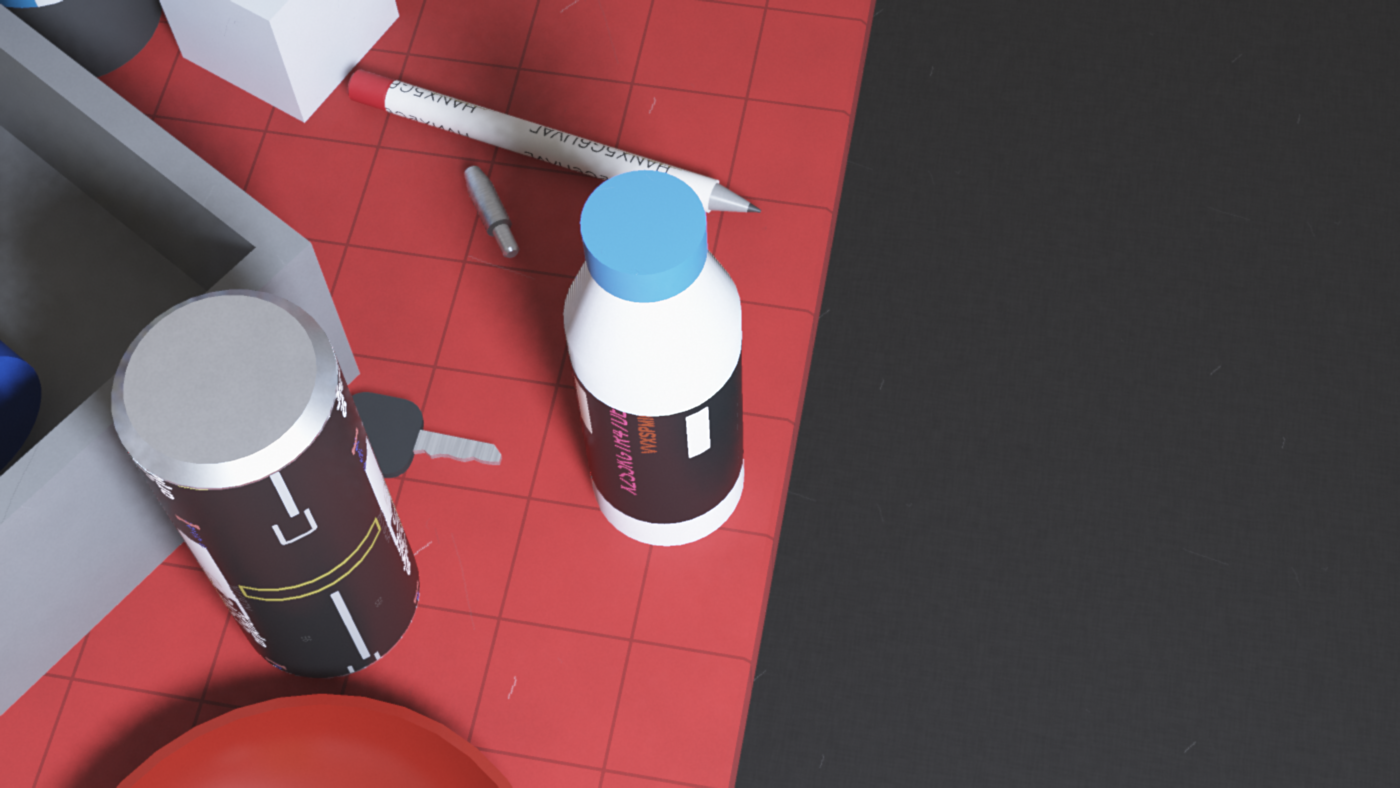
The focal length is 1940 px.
Input: Calculate the distance from the spot at pixel x=792, y=532 to the key at x=408, y=437. Round it.
Output: 73 cm.
Input: For this image, determine the depth of the can at x=269, y=478. Round it.
Output: 45 cm.
Input: What is the distance between the camera and the pen at x=527, y=137? Round it.
Output: 63 cm.
Input: distance camera the key at x=408, y=437
Round it.
Output: 59 cm.
Input: Compute the depth of the bottle at x=656, y=361 in camera coordinates. Round it.
Output: 48 cm.
